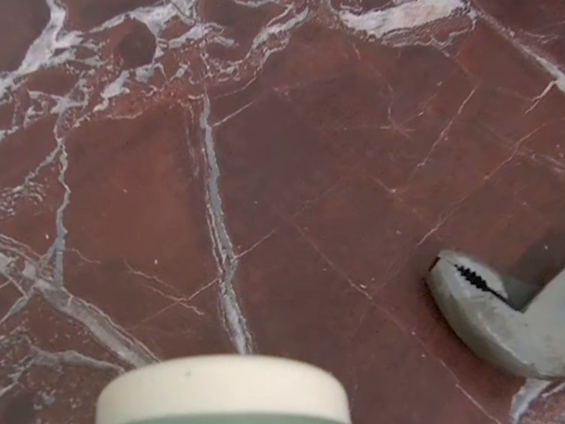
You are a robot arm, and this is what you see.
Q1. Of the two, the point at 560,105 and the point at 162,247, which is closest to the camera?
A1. It looks like the point at 162,247 is nearer.

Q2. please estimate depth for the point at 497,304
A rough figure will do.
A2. The camera is 17 cm from the point at 497,304.

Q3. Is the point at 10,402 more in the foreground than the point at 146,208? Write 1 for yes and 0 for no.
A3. 1

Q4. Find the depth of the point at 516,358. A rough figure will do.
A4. Somewhere near 17 cm.

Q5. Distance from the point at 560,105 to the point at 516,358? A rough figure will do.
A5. My estimate is 13 cm.

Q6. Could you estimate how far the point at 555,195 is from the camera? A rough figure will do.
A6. It's 22 cm away.

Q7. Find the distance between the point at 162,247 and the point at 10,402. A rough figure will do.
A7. About 7 cm, straight-line.

